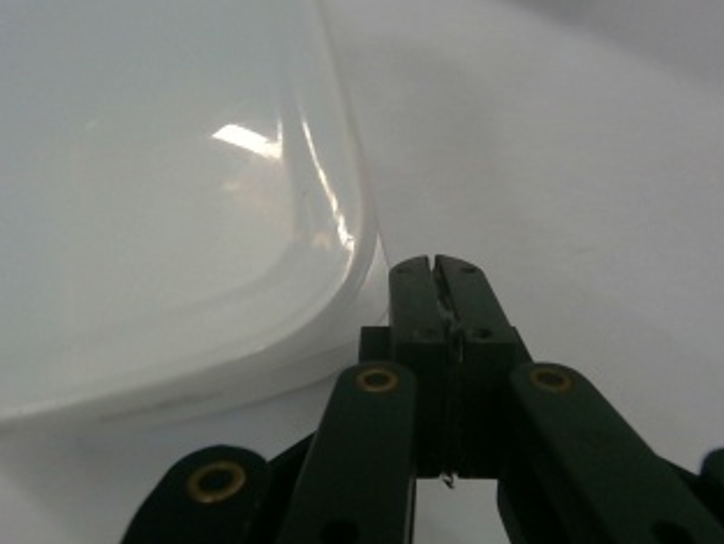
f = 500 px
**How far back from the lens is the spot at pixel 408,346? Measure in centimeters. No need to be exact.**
Maybe 8 cm.

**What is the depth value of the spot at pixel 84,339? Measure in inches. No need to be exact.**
It's roughly 6 in from the lens.

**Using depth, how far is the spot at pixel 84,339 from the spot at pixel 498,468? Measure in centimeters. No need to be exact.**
Just about 13 cm.

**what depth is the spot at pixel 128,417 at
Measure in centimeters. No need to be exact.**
The depth is 16 cm.

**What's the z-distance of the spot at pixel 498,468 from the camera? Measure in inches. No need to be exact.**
The spot at pixel 498,468 sits about 3 in away.

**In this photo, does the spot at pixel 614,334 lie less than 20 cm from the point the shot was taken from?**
yes

